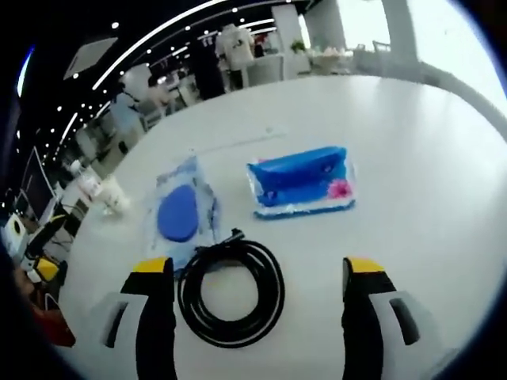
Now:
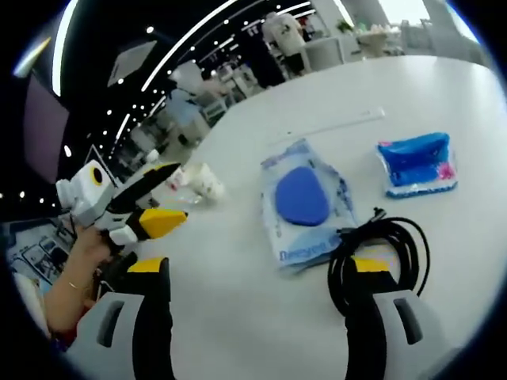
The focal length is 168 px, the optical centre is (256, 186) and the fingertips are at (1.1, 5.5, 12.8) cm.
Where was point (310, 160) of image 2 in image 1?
[194, 178]
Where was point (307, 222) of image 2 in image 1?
[176, 237]
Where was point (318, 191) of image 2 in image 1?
[192, 208]
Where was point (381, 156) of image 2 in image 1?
[251, 175]
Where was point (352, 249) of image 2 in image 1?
[203, 268]
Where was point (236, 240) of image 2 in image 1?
[128, 251]
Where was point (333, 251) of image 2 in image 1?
[185, 267]
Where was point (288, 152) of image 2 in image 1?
[178, 170]
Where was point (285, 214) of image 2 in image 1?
[162, 230]
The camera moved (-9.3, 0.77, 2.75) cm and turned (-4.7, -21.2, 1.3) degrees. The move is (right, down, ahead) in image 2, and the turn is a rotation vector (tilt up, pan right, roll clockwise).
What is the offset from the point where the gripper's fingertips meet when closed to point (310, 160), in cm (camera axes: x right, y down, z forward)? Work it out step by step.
Same point in image 1: (194, 178)
Lens distortion: too large to triangulate
Depth by eye ≈ 27.7 cm
Right of the camera ≈ 9.2 cm
Down from the camera ≈ -4.5 cm
From the fingertips = (right, down, depth) − fingertips = (9.2, -4.5, 27.7) − (1.1, 5.5, 12.8) = (8.1, -10.0, 14.9) cm
Would closing now pinch that exact spot? no
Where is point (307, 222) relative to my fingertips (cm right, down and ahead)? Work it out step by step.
Same point in image 1: (176, 237)
Lens distortion: too large to triangulate
Depth by eye ≈ 20.8 cm
Right of the camera ≈ 6.6 cm
Down from the camera ≈ 4.6 cm
From the fingertips = (right, down, depth) − fingertips = (6.6, 4.6, 20.8) − (1.1, 5.5, 12.8) = (5.5, -0.9, 8.0) cm
Would closing now pinch that exact spot? no
